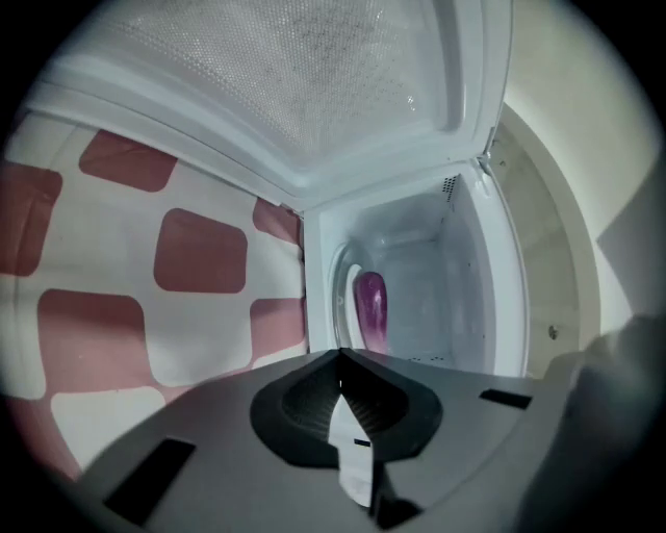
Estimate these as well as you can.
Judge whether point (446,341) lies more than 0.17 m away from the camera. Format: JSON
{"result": true}
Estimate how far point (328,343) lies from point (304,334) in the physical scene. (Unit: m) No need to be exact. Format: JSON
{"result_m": 0.05}
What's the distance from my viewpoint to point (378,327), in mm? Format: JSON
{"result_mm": 213}
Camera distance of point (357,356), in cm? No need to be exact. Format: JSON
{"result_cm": 9}
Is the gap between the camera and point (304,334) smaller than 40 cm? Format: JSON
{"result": true}
